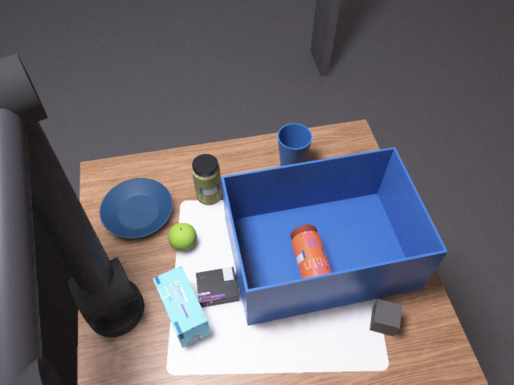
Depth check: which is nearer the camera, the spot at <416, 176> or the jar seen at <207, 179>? It's the jar seen at <207, 179>.
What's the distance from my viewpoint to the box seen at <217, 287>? About 988 millimeters from the camera.
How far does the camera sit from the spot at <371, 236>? Depth: 1089 millimeters.
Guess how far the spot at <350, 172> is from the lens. It's about 1059 millimeters away.
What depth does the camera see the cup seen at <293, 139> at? Somewhere near 1175 millimeters.
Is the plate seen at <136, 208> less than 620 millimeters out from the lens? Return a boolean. false
